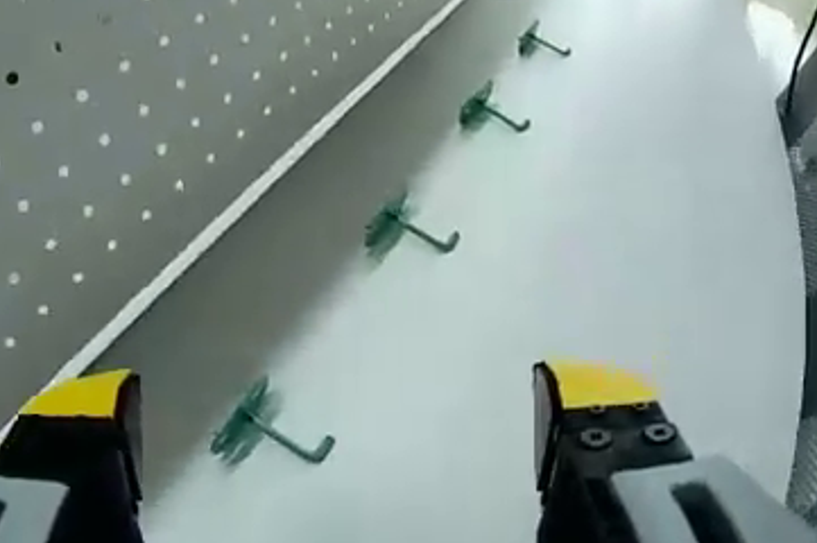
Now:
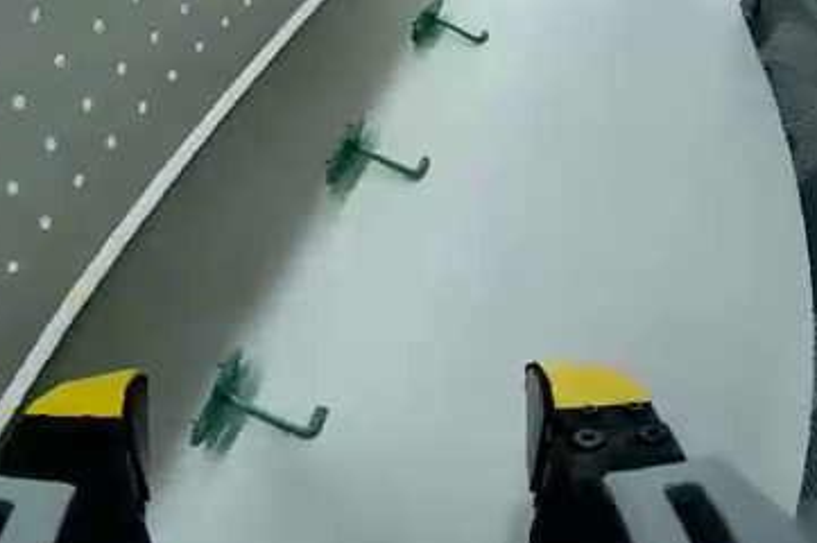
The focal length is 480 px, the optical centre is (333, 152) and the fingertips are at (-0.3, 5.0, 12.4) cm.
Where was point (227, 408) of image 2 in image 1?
[247, 427]
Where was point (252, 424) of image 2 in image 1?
[266, 443]
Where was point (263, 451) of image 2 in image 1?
[275, 469]
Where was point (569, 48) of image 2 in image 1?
[604, 141]
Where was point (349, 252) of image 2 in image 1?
[377, 311]
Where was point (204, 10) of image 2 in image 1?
[274, 77]
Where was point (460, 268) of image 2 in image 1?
[474, 334]
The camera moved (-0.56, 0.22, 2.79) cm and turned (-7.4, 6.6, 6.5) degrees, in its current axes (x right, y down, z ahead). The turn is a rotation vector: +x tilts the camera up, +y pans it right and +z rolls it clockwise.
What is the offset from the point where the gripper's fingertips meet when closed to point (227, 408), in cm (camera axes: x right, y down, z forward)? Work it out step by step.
Same point in image 1: (247, 427)
Lens distortion: too large to triangulate
Estimated depth ≈ 16.9 cm
Right of the camera ≈ -4.2 cm
Down from the camera ≈ 10.3 cm
Offset = (right, down, depth) - fingertips = (-4.2, 10.3, 16.9) - (-0.3, 5.0, 12.4) = (-3.9, 5.3, 4.5) cm
Would closing now pinch that exact spot? no
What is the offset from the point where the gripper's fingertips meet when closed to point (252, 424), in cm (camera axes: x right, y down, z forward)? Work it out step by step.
Same point in image 1: (266, 443)
Lens distortion: too large to triangulate
Estimated depth ≈ 16.6 cm
Right of the camera ≈ -3.2 cm
Down from the camera ≈ 10.7 cm
Offset = (right, down, depth) - fingertips = (-3.2, 10.7, 16.6) - (-0.3, 5.0, 12.4) = (-2.9, 5.7, 4.2) cm
Would closing now pinch that exact spot? no
